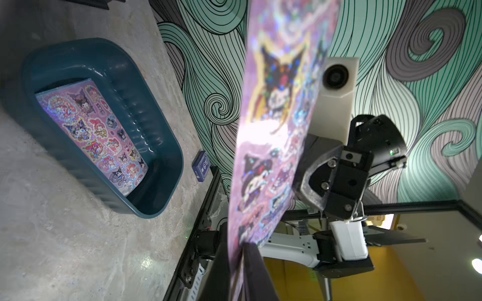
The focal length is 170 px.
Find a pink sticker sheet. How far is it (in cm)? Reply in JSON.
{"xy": [74, 103], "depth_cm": 23.3}
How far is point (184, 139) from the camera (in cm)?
51.3
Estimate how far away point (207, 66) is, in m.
0.558
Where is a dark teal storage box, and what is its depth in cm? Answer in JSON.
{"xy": [57, 65], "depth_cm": 22.3}
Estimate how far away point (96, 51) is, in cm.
23.7
